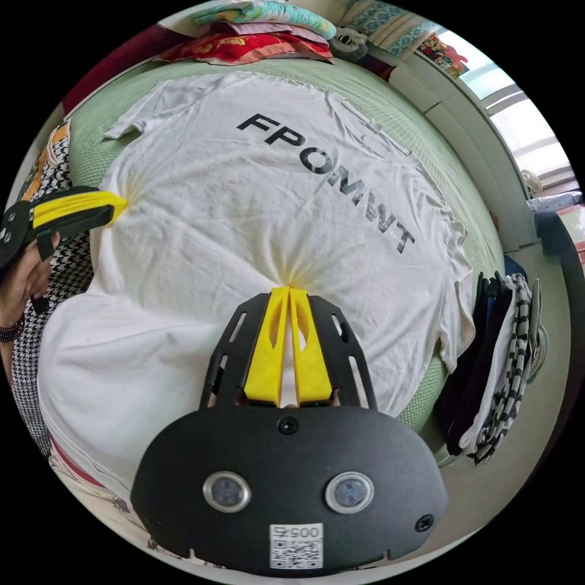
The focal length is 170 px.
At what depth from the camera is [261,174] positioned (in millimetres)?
156

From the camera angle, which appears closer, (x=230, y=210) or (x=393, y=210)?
(x=230, y=210)

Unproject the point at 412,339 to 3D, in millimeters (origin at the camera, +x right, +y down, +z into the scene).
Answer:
(162, 56, 197)

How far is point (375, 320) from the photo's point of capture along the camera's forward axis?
180 millimetres

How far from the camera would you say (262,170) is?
15.6cm

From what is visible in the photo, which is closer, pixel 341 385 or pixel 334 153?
pixel 341 385

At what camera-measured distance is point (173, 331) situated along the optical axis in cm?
13.7

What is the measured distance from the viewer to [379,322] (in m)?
0.181

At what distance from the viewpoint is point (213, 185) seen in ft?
0.471

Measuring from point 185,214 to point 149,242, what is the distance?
47mm

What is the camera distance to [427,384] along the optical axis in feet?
0.688

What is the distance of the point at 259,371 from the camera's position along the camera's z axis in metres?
0.067

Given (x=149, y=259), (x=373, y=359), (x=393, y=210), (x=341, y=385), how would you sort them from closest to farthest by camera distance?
1. (x=341, y=385)
2. (x=149, y=259)
3. (x=373, y=359)
4. (x=393, y=210)

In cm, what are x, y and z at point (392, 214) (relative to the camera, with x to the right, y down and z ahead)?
(14.1, -12.0, 20.4)

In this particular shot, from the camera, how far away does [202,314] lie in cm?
14.4

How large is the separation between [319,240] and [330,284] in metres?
0.047

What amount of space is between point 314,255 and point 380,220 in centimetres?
11.5

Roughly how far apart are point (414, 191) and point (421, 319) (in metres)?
0.227

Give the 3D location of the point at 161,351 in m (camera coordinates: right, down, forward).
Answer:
(-0.129, 0.053, 0.131)

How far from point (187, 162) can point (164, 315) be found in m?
0.170

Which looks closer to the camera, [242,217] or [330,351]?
[330,351]

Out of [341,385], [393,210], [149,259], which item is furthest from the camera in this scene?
[393,210]

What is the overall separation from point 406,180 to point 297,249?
26.7 cm
